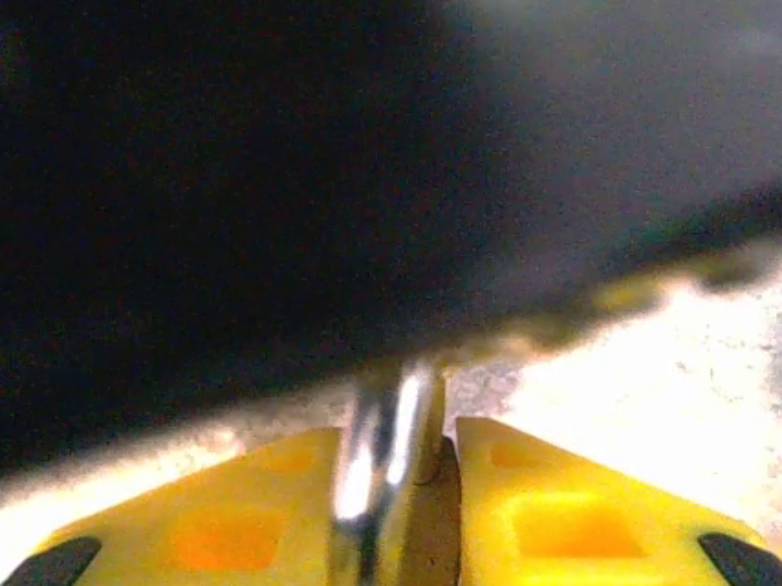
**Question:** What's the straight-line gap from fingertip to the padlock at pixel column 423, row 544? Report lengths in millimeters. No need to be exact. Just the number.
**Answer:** 15

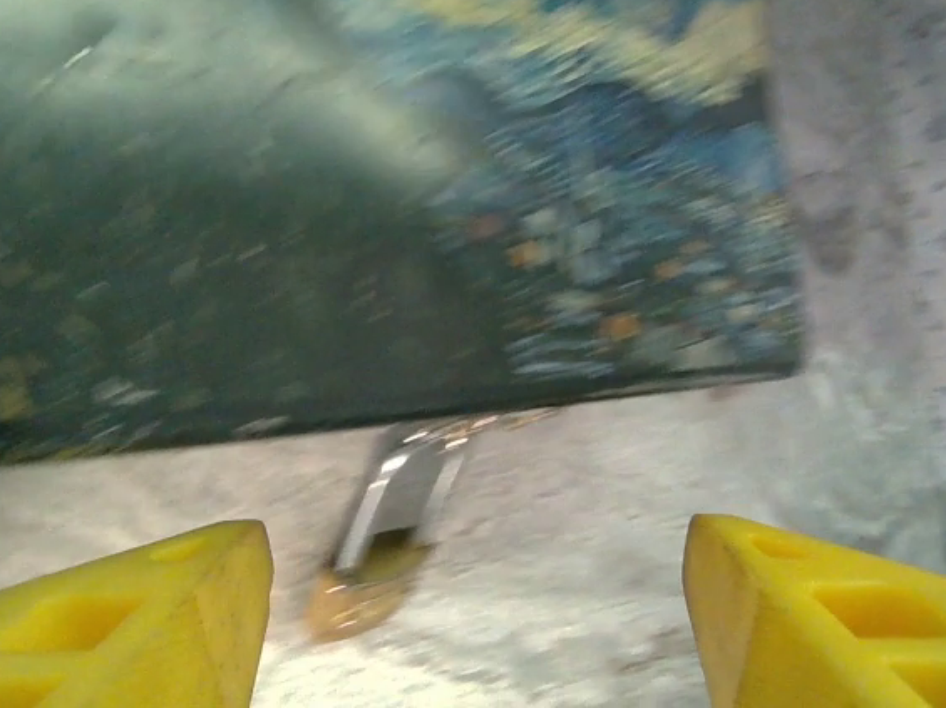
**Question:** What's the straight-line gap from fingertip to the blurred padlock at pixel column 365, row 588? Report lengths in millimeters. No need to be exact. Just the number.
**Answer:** 75

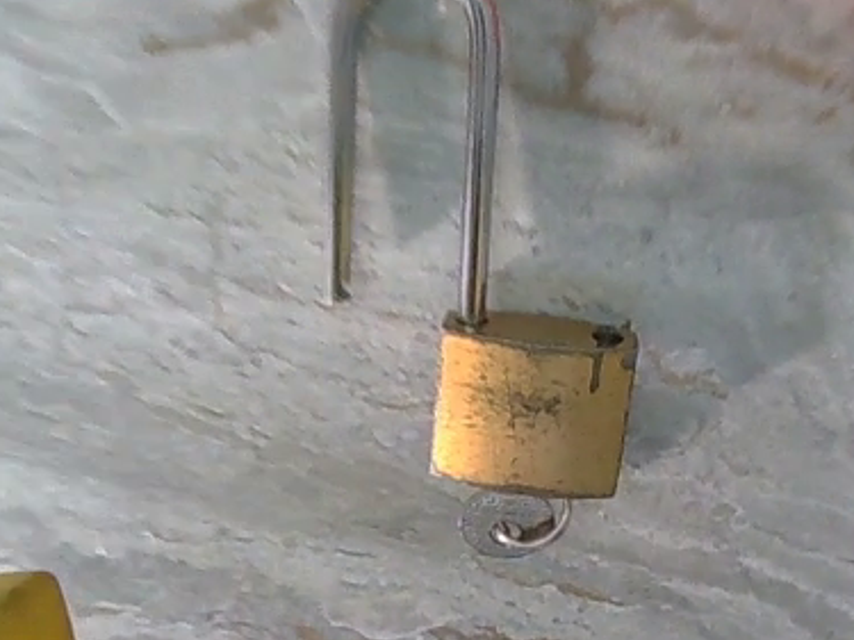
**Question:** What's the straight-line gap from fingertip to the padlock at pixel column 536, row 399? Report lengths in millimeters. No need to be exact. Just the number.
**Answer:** 44

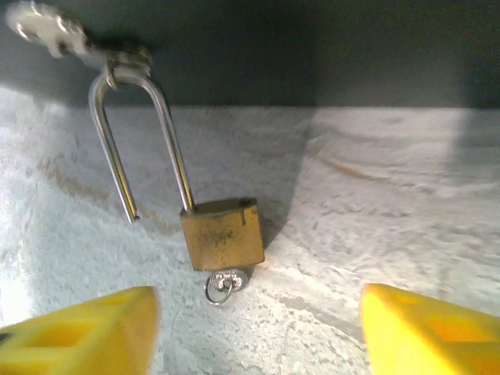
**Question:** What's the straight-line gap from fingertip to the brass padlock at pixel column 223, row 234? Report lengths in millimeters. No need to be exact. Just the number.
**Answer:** 30

